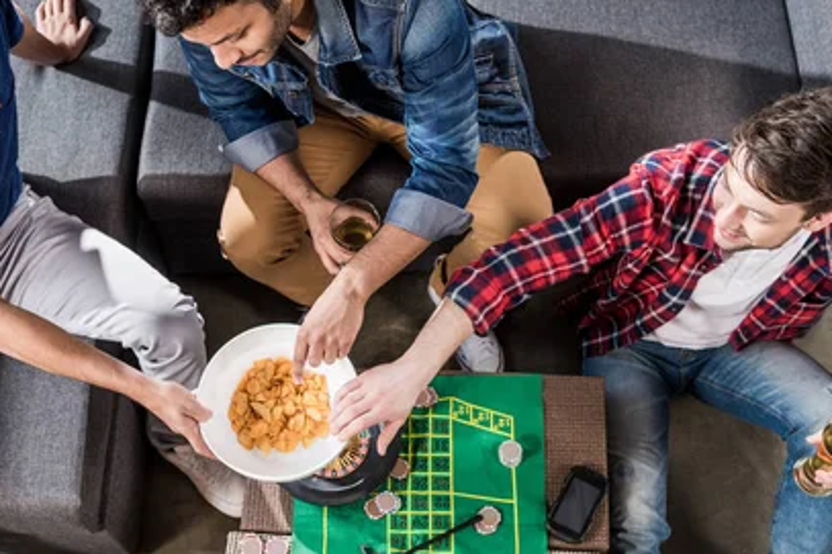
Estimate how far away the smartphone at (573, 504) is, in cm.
174.9
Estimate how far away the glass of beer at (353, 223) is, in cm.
202.5
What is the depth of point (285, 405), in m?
1.73
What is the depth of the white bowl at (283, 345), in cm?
173.5
